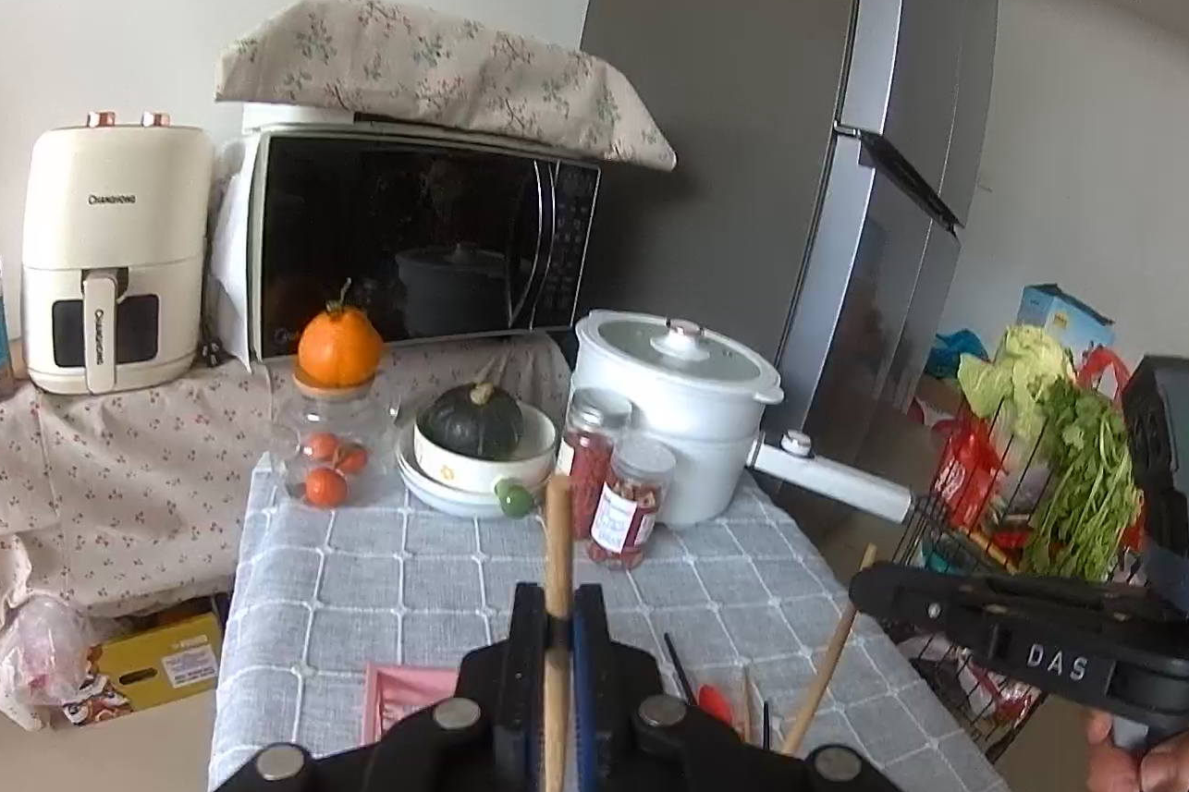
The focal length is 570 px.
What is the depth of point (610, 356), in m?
0.541
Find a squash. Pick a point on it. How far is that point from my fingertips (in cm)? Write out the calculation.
Where the fingertips would meet: at (555, 607), depth: about 13.1 cm
Squash: at (471, 421), depth: about 54.8 cm
Ahead = object depth - fingertip depth = 54.8 - 13.1 = 41.7 cm
Right of the fingertips: about -8.3 cm
Down from the fingertips: about -7.1 cm
Total distance = sqrt(ahead^2 + right^2 + down^2) = sqrt(41.7^2 + (-8.3)^2 + (-7.1)^2) = 43.1 cm
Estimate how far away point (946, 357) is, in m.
2.198
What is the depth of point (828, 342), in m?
0.687
